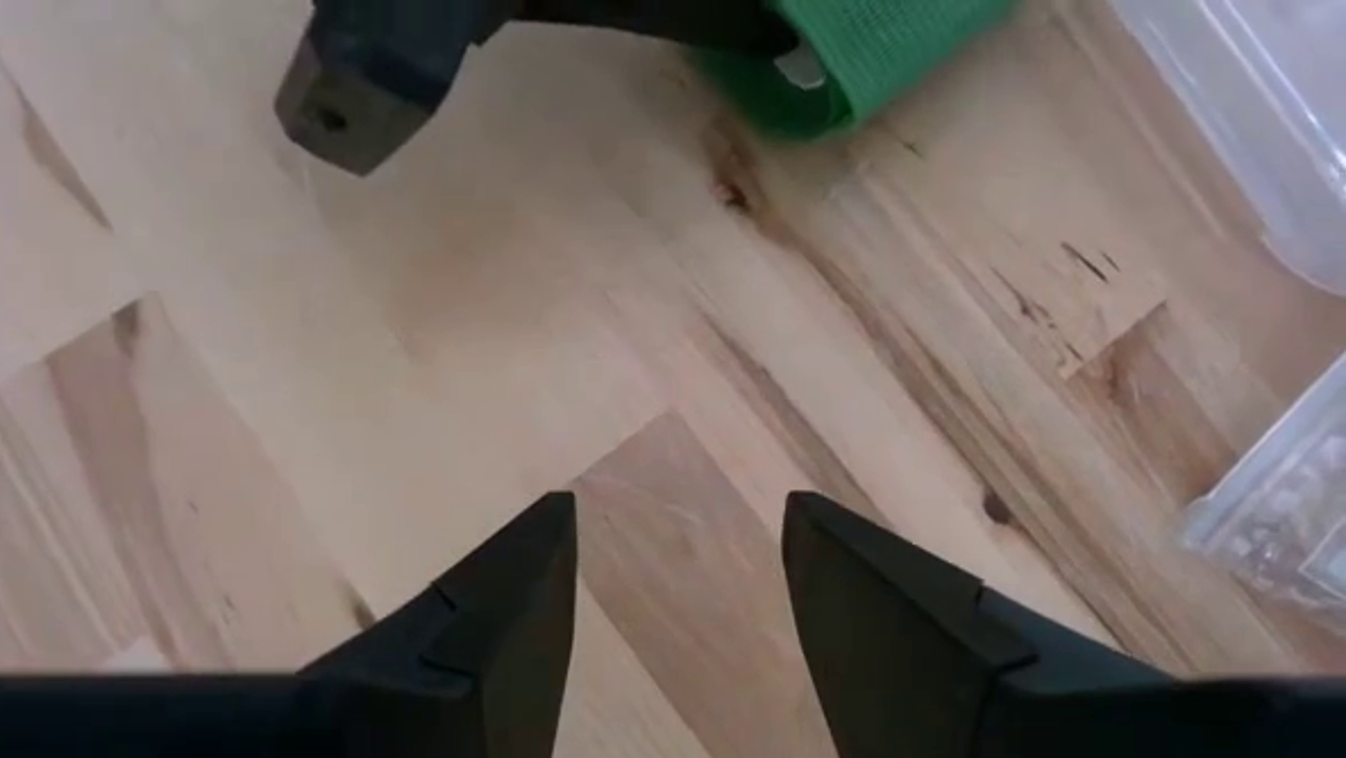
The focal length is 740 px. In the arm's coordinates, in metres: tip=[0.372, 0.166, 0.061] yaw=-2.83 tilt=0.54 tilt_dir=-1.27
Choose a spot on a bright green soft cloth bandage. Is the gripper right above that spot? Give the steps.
Bright green soft cloth bandage: at (881, 41)
Where the gripper would land: (657, 537)
Gap right in the image ≈ 0.054 m
Gap up in the image ≈ 0.118 m
Image right, in the arm's axes = (cos(yaw), sin(yaw)) = (cos(-2.83), sin(-2.83)) = (-0.952, -0.307)
Image up, in the arm's axes = (-sin(yaw), cos(yaw)) = (0.307, -0.952)
Move = gap right × image right + gap up × image up = 0.054 × (-0.952, -0.307) + 0.118 × (0.307, -0.952) = (-0.015, -0.129) m
Goal = tip + move = (0.372, 0.166) + (-0.015, -0.129) = (0.357, 0.037) m
Length of the move = √((-0.015)² + (-0.129)²) = 0.130 m
Lined up (within 0.02 m)? 0.130 ≥ 0.02, so no
